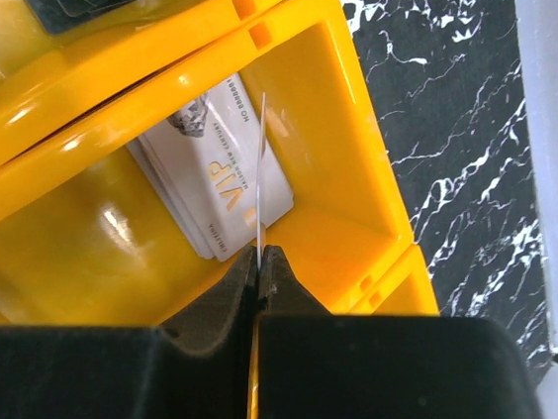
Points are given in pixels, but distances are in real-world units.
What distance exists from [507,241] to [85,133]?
415 millimetres

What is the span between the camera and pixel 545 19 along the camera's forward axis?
0.352 metres

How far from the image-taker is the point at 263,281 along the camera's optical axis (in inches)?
4.17

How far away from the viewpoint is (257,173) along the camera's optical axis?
222mm

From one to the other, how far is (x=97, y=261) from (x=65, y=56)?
0.316 ft

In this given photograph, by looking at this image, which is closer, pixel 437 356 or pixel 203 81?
pixel 437 356

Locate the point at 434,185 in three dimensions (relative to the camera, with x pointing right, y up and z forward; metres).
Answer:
(0.120, 0.018, 0.328)

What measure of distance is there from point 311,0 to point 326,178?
0.087m

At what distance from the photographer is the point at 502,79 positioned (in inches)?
13.67

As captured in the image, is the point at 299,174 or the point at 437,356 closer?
the point at 437,356

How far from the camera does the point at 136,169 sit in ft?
0.638

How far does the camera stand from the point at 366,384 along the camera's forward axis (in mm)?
31

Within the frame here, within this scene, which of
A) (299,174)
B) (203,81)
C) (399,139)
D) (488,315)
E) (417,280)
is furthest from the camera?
(488,315)

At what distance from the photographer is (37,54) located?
6.40 inches

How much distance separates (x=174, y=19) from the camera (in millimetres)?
113

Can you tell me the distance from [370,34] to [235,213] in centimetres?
13.7

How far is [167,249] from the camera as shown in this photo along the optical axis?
0.213 m

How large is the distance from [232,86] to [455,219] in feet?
0.781

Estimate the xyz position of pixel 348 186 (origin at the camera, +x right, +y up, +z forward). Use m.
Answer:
(0.031, 0.010, 0.192)

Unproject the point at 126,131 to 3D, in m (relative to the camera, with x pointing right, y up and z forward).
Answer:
(-0.040, 0.020, 0.111)

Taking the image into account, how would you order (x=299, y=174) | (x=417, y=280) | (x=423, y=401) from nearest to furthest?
(x=423, y=401)
(x=417, y=280)
(x=299, y=174)

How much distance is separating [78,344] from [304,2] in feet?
0.413

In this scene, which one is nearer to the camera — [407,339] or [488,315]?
[407,339]
